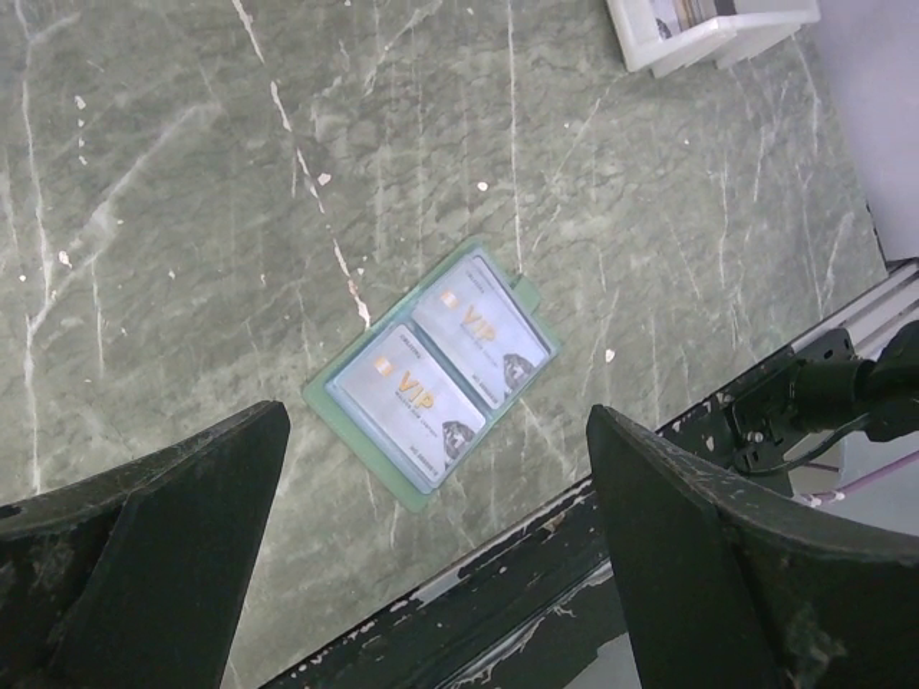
Ignoring left-right and up-down, how far ahead of the fingers along the approach axis is the pale grey credit card @ [467, 312]?
Answer: about 17.1 cm
